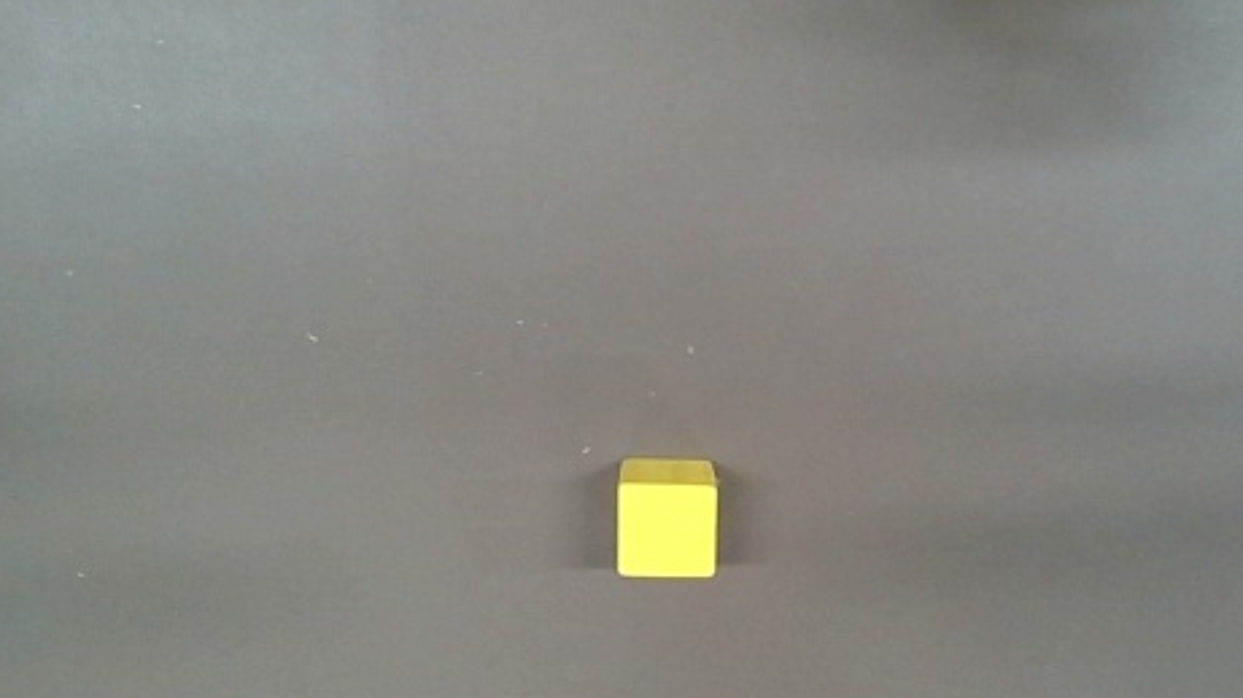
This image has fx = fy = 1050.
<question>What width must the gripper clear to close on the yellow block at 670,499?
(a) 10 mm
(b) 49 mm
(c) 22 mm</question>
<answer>b</answer>
